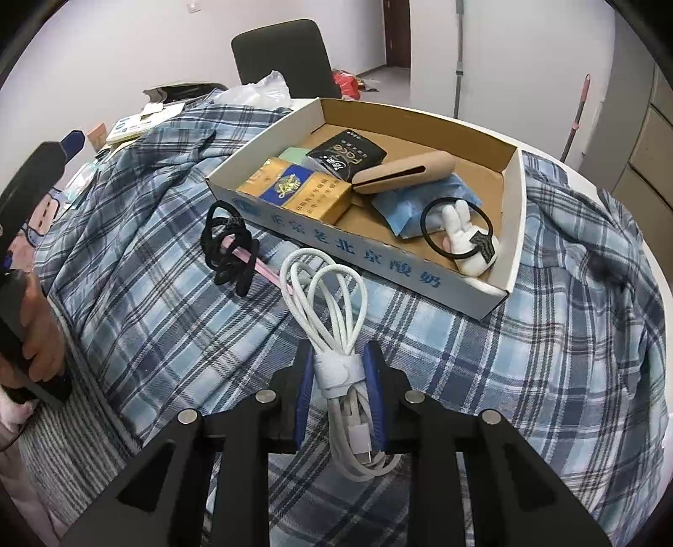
Is the tan disc located at (404, 173) further back in the scene than the blue plaid shirt located at (147, 236)? Return a boolean.
=> False
does the blue cloth located at (404, 206) exceed 40 cm in distance from the camera
Return a boolean.
=> False
quick check: the pink strip located at (261, 269) or point (466, 104) closer to cam?
=> The pink strip located at (261, 269)
From where this photo was taken, how far away is the black packet located at (347, 156)?
=> 20 cm
